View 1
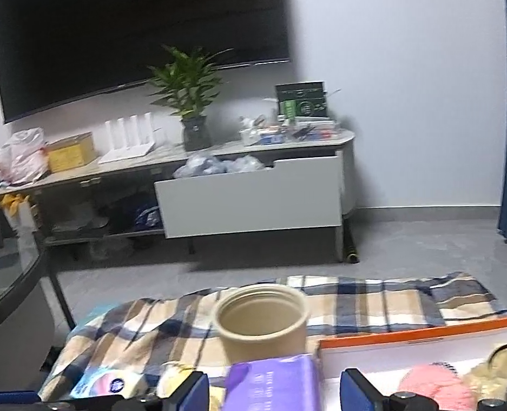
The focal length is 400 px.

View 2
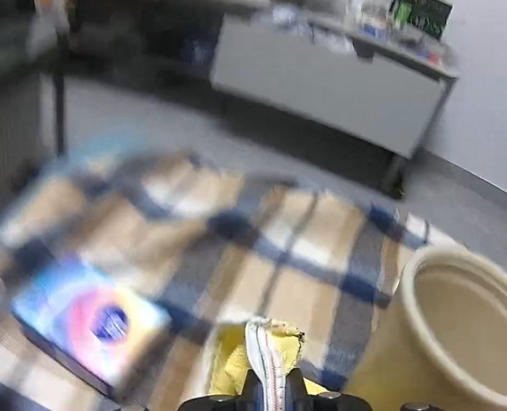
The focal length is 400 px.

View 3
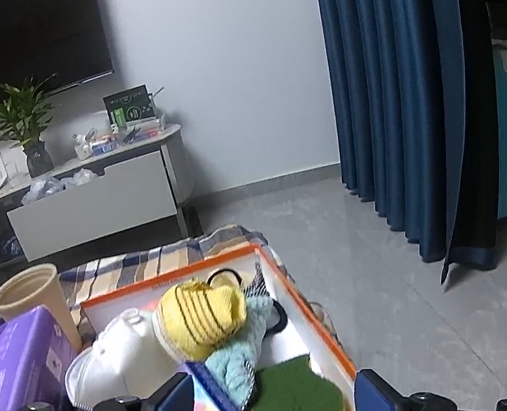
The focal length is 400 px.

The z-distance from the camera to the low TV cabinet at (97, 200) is 1.30 m.
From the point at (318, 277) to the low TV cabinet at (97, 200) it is 0.77 m.
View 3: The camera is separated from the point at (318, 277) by 1.18 m.
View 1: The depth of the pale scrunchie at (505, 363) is 0.30 m.
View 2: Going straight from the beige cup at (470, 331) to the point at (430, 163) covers 1.47 m.
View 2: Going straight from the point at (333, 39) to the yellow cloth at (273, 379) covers 1.04 m.
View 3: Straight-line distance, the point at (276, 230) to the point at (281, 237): 0.07 m.
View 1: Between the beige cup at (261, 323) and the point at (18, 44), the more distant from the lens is the point at (18, 44).
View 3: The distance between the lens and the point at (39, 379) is 0.27 m.
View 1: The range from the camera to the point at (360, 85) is 1.60 m.
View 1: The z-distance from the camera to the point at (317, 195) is 1.29 m.
